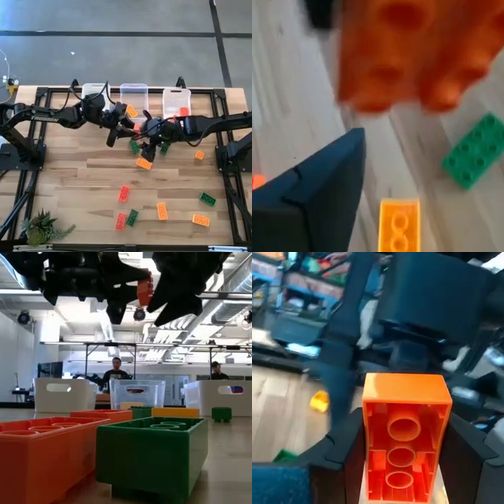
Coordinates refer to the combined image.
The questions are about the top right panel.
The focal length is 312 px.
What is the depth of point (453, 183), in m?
0.272
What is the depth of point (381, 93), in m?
0.069
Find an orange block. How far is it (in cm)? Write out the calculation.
Location: (399, 228)
Endpoints: (379, 227), (419, 227)
Apparent span = 419 - 379 = 40 px
Actual span: about 3.2 cm
Depth = focal length * actual span / apparent span = 312 * 3.2 / 40 = 25.0 cm
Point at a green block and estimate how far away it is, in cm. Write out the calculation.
Location: (474, 149)
Endpoints: (462, 136), (492, 165)
Apparent span = sqrt((492 - 462)^2 + (165 - 136)^2) = 42 px
Actual span: about 3.3 cm
Depth = focal length * actual span / apparent span = 312 * 3.3 / 42 = 24.5 cm
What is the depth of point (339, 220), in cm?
7.7
